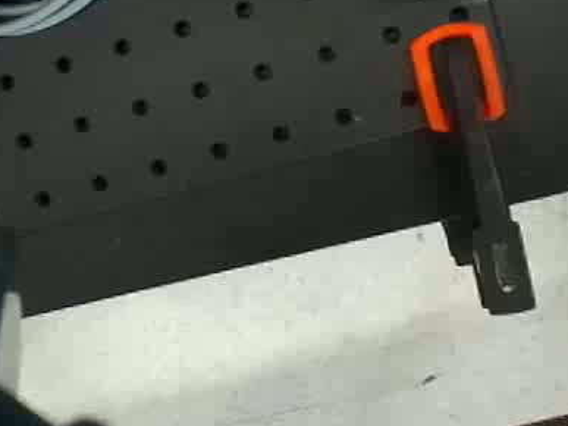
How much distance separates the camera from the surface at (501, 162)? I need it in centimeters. Estimated at 44.7 centimeters.
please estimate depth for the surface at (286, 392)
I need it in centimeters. Its depth is about 128.9 centimeters.
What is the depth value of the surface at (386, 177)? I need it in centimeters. Estimated at 45.0 centimeters.
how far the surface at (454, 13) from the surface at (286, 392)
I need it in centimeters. Roughly 90.6 centimeters in a straight line.
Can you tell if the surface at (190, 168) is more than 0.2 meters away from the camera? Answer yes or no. Yes
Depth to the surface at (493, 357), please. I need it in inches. Estimated at 49.7 inches.
